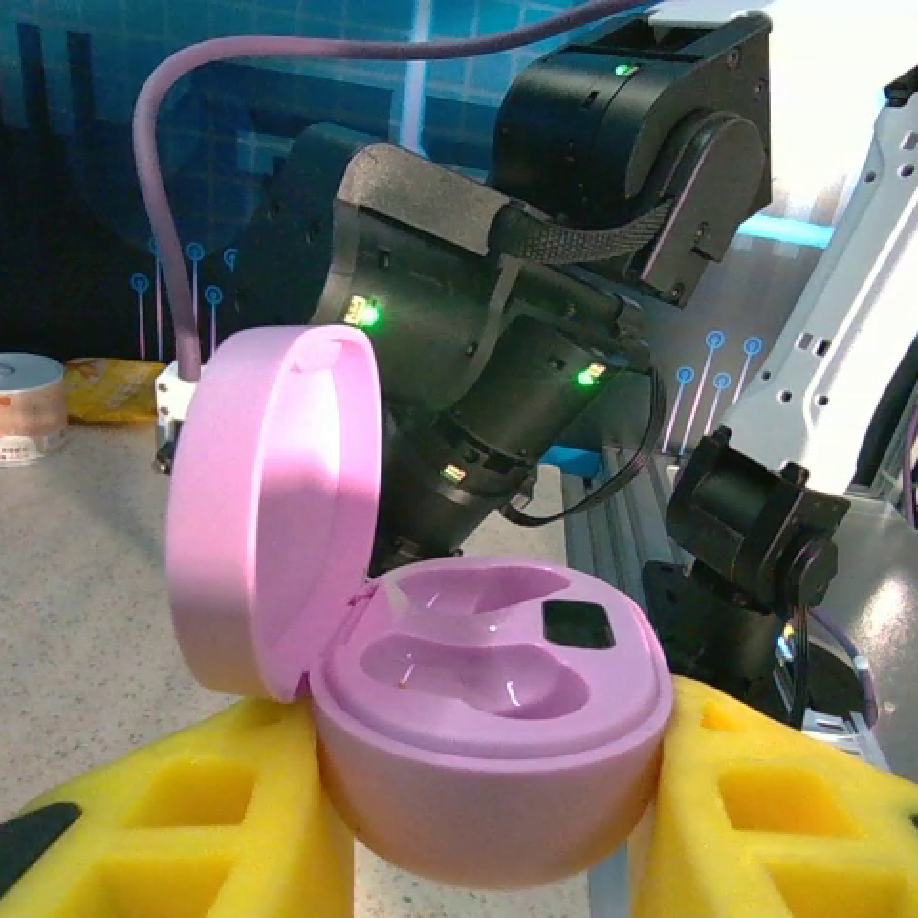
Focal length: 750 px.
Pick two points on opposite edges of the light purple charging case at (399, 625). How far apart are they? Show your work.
True span ~ 5.8 cm
Endpoints: (189, 416), (618, 842)
Apparent span = sqrt((618 - 189)**2 + (842 - 416)**2) = 605 px
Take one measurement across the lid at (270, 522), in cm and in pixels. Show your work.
True span ~ 3.7 cm
Endpoints: (255, 694), (289, 327)
Apparent span = sqrt((289 - 255)**2 + (694 - 327)**2) = 369 px
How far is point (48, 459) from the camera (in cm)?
57.7
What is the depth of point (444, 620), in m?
0.09
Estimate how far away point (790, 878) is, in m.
0.06
